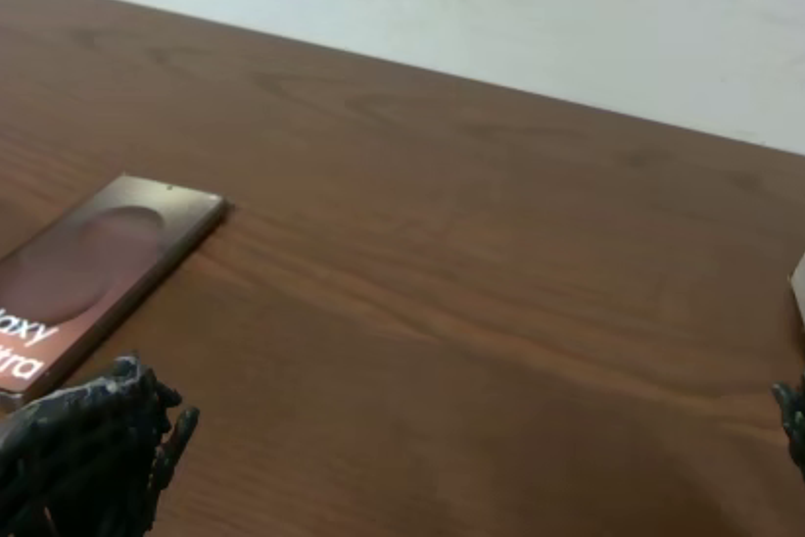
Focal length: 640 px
Seen from the camera, the phone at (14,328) lies at a depth of 28.2cm.
The lateral offset of the phone from the gripper fingertips is 20.2cm left.
